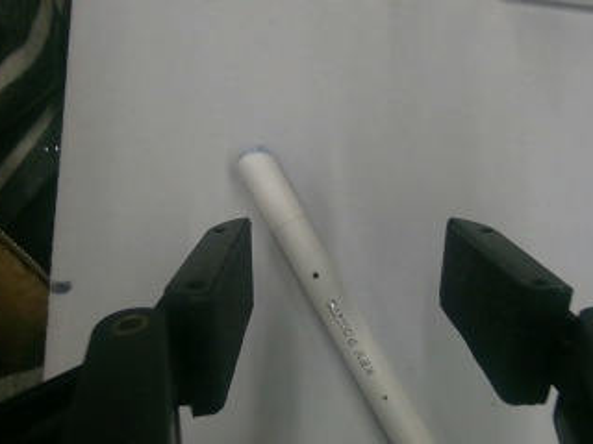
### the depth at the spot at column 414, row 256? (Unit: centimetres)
15.1 cm

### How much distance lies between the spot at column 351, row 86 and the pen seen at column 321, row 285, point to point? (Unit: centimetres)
7.6 cm

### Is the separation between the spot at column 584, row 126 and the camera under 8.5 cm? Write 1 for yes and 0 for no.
0

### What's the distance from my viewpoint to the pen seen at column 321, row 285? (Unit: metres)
0.134 m

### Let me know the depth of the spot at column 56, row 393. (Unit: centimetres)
6.3 cm

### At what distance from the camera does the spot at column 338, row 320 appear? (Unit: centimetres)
13.4 cm

